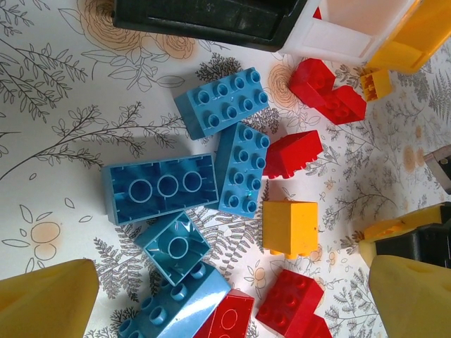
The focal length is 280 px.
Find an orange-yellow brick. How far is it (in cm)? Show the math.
Pixel: (290, 221)
Edges: (290, 201), (290, 258)
Size in the image = 258 − 201 = 57 px
Actual size ≈ 4.4 cm
Depth = focal length × actual size ÷ size in the image = 280 × 4.4 ÷ 57 = 21.6 cm
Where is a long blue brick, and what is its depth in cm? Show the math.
Pixel: (210, 107)
Edges: (214, 82), (231, 124)
Size in the image = √((231 − 214)² + (124 − 82)²) = 45 px
Actual size ≈ 3.0 cm
Depth = focal length × actual size ÷ size in the image = 280 × 3.0 ÷ 45 = 18.7 cm
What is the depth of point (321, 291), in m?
0.219
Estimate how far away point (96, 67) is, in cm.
16.0
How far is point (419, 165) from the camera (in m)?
0.411
